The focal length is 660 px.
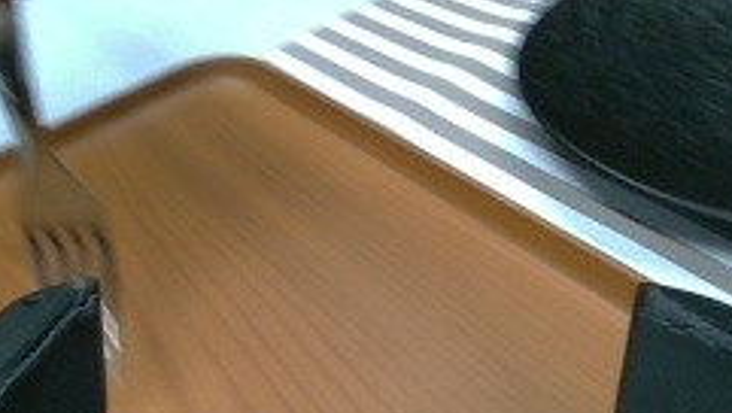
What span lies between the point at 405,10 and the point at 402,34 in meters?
0.03

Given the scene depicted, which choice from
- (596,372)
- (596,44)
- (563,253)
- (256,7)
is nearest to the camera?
(596,372)

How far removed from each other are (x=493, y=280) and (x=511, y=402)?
0.155 feet

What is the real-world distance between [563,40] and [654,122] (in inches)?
2.48

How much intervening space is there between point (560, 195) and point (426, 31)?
0.488 ft

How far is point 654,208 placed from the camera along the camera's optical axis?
25.3 cm

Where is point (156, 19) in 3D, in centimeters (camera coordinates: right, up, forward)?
(-13.3, 11.8, 41.7)

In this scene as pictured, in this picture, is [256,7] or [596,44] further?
[256,7]

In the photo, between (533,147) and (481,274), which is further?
(533,147)

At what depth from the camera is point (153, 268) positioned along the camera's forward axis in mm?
240

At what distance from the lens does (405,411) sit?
0.19 meters

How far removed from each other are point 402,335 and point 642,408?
12.0 cm

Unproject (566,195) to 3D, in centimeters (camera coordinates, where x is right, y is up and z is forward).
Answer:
(7.5, 0.3, 26.1)

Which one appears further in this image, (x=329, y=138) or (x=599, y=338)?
(x=329, y=138)

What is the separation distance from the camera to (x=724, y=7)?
0.34m

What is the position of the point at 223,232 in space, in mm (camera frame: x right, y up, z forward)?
(-56, -10, 253)

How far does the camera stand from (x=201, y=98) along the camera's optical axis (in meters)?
0.33

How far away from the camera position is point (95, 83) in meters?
0.36

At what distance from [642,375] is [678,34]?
275 millimetres

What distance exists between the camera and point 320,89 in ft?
1.10

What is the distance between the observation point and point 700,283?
224mm

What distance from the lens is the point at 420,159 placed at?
265 millimetres

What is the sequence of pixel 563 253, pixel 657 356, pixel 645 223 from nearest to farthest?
pixel 657 356, pixel 563 253, pixel 645 223
